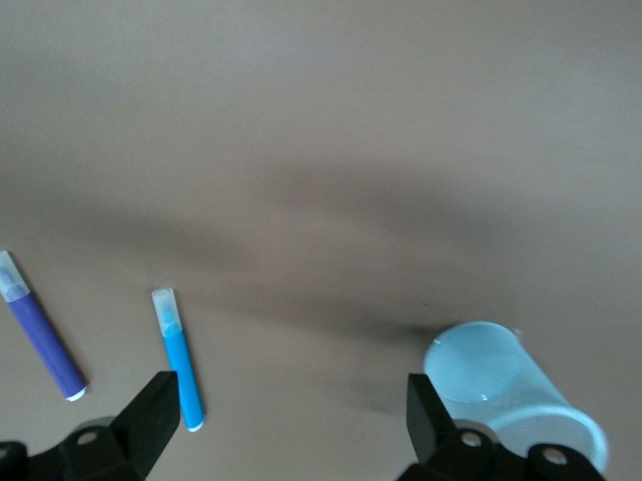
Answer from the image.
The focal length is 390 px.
For the jaws to reach the marker near (21, 301), they need to travel 21.2 centimetres to the left, 0.2 centimetres up and 12.5 centimetres forward.
